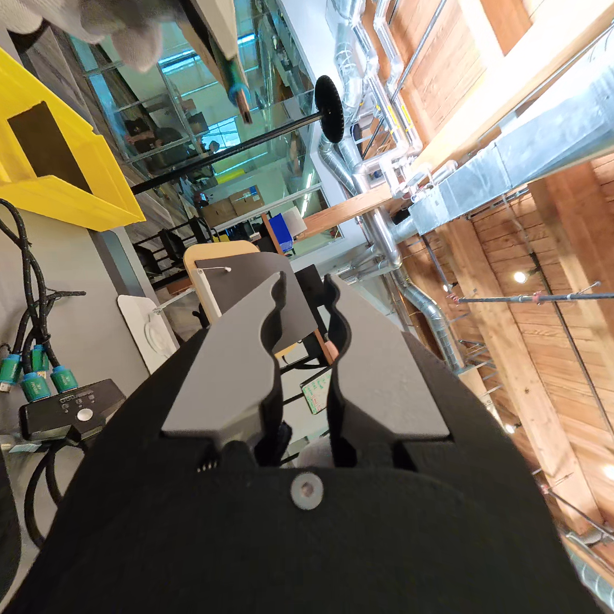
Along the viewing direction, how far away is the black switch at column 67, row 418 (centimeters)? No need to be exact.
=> 31
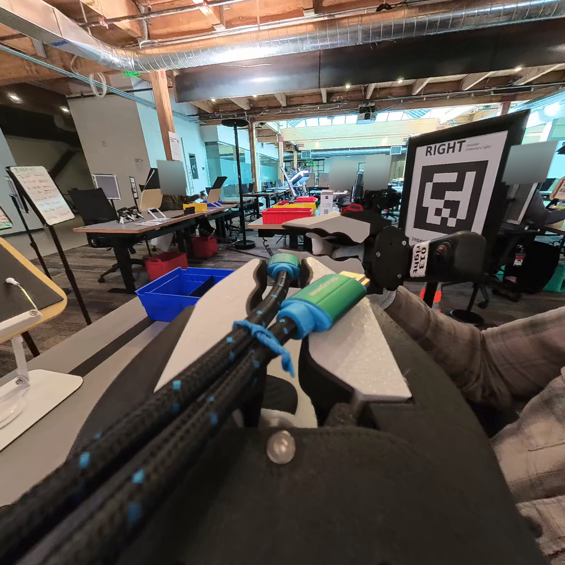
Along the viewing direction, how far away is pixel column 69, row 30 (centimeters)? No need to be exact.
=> 276
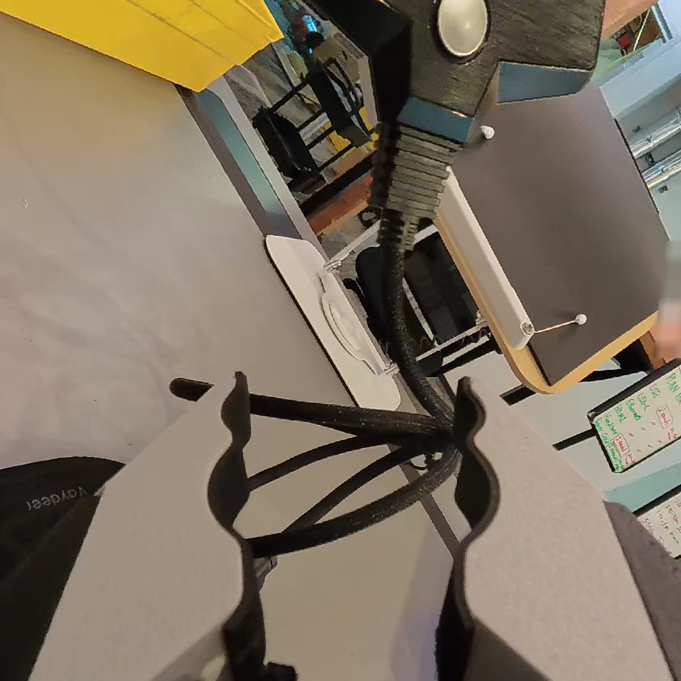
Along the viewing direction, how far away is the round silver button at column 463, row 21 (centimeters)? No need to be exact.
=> 15
